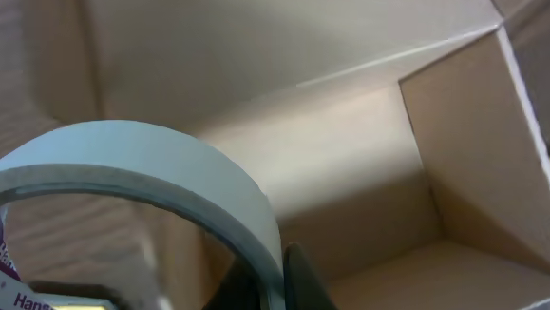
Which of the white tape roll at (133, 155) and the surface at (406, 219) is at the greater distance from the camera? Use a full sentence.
From the camera's viewpoint, the farther of the white tape roll at (133, 155) and the surface at (406, 219) is the surface at (406, 219).

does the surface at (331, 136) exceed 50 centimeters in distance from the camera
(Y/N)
N

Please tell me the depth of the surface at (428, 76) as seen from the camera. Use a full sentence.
Relative to the camera, the surface at (428, 76) sits at a depth of 20.5 centimeters.

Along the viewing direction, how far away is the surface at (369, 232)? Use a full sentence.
The camera is separated from the surface at (369, 232) by 24.1 centimeters.

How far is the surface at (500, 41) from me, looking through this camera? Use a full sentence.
The distance from the camera to the surface at (500, 41) is 14.9 centimeters.

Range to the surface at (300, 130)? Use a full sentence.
The surface at (300, 130) lies at roughly 23.7 centimeters from the camera.

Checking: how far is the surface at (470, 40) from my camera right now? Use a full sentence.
Measured from the camera, the surface at (470, 40) is 15.0 centimeters away.

